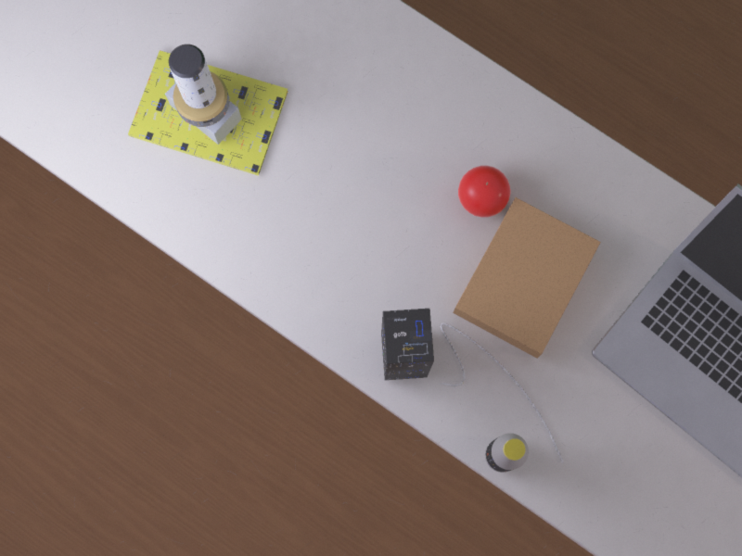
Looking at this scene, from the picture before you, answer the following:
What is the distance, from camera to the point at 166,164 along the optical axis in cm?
186.9

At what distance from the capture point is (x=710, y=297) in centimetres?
181.3

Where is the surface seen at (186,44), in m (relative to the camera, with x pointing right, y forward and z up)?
(-0.267, 1.663, 0.339)

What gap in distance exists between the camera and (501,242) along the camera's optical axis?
179.2 centimetres

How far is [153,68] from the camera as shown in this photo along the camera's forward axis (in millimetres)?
1891

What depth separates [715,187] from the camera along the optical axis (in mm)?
2646

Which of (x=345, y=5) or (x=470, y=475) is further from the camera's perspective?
(x=470, y=475)

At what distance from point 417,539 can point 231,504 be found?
0.413 m

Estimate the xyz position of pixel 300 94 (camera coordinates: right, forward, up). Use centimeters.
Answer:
(-11.6, 189.4, 30.4)

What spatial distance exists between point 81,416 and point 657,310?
1.336 metres

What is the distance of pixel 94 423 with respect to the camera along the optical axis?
2531 mm

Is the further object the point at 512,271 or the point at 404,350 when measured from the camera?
the point at 512,271

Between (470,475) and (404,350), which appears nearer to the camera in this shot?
(404,350)

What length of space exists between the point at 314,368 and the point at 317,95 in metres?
0.834

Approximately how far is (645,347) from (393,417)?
0.854 meters

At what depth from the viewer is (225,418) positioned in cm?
253.4

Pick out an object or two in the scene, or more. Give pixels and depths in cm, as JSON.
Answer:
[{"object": "box", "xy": [407, 344], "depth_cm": 160.9}, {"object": "book", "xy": [192, 141], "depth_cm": 186.6}]

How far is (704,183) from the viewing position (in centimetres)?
264.8
